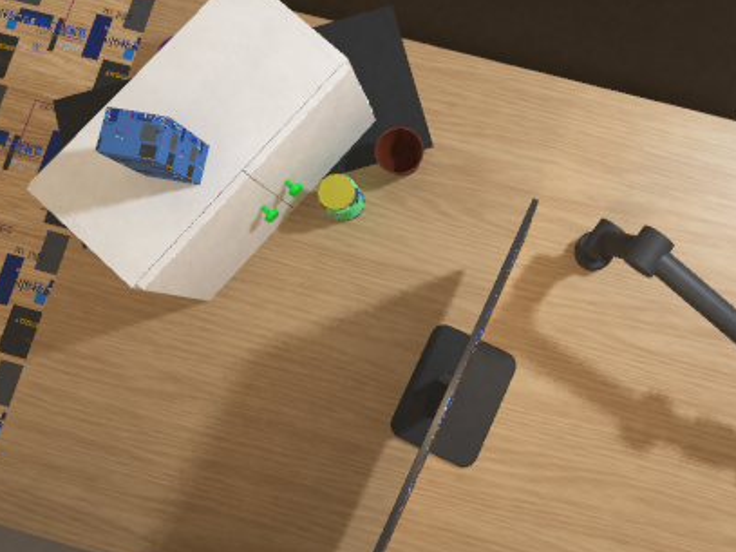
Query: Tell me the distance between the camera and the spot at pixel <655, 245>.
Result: 1.18 m.
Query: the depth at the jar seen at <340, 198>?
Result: 1.48 m.
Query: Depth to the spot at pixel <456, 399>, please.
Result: 1.53 m.
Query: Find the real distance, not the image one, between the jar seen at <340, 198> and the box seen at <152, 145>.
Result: 0.41 m.
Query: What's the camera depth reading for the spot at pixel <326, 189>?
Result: 1.48 m.
